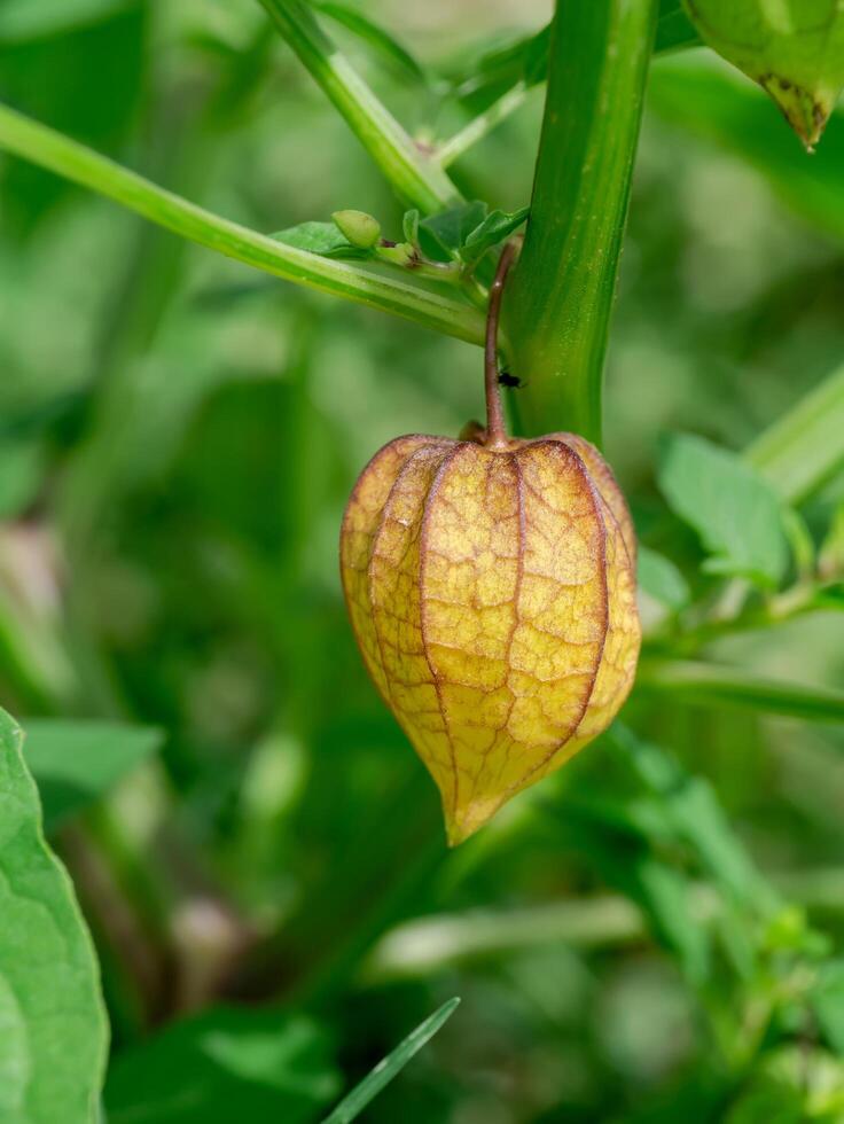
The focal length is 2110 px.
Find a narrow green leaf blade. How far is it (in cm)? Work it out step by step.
Location: (725, 508)
Edge pixels: (671, 438), (780, 579)
Apparent size = sqrt((780 - 671)^2 + (579 - 438)^2) = 178 px
Physical size ≈ 1.6 cm
Distance = focal length * physical size / apparent size = 2110 * 1.6 / 178 = 19.0 cm
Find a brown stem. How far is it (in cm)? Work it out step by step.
Location: (491, 352)
Edge pixels: (491, 444), (509, 242)
Apparent size = sqrt((509 - 491)^2 + (444 - 242)^2) = 203 px
Physical size ≈ 1.6 cm
Distance = focal length * physical size / apparent size = 2110 * 1.6 / 203 = 16.6 cm
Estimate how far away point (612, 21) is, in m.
0.15
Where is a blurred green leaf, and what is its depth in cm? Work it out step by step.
Location: (695, 817)
Edge pixels: (619, 723), (766, 906)
Apparent size = sqrt((766 - 619)^2 + (906 - 723)^2) = 235 px
Physical size ≈ 2.4 cm
Distance = focal length * physical size / apparent size = 2110 * 2.4 / 235 = 21.5 cm
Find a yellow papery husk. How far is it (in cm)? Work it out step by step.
Location: (492, 606)
Edge pixels: (478, 444), (506, 798)
Apparent size = sqrt((506 - 478)^2 + (798 - 444)^2) = 355 px
Physical size ≈ 2.8 cm
Distance = focal length * physical size / apparent size = 2110 * 2.8 / 355 = 16.6 cm
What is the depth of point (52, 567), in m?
0.28
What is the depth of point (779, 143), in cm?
26.0
